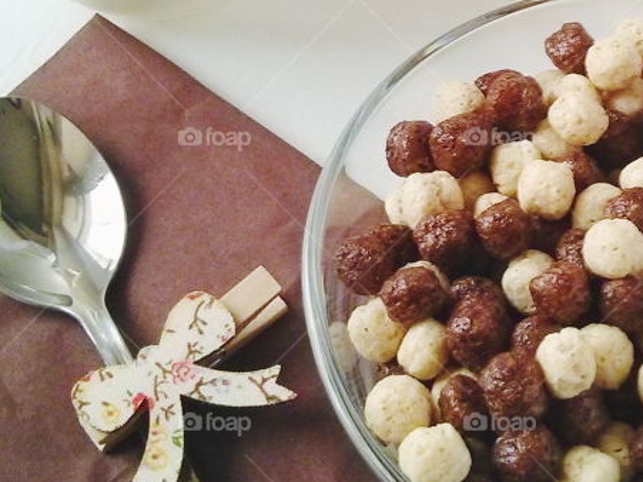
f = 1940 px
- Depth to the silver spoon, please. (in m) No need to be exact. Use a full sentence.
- Along the camera's viewing axis, the silver spoon is 0.37m out.
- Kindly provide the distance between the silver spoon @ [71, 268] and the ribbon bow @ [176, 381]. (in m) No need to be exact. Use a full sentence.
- From the silver spoon @ [71, 268] to the ribbon bow @ [176, 381] it is 0.03m.
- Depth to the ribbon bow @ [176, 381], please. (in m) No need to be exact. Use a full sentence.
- The ribbon bow @ [176, 381] sits 0.36m from the camera.
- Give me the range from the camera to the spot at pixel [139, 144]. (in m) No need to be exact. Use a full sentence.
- The camera's distance to the spot at pixel [139, 144] comes out to 0.39m.
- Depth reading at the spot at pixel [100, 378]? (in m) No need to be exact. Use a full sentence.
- Along the camera's viewing axis, the spot at pixel [100, 378] is 0.36m out.
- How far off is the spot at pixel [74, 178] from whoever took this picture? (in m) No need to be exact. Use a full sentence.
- The spot at pixel [74, 178] is at a depth of 0.38m.
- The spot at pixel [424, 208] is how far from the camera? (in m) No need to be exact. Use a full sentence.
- The spot at pixel [424, 208] appears at a camera distance of 0.35m.
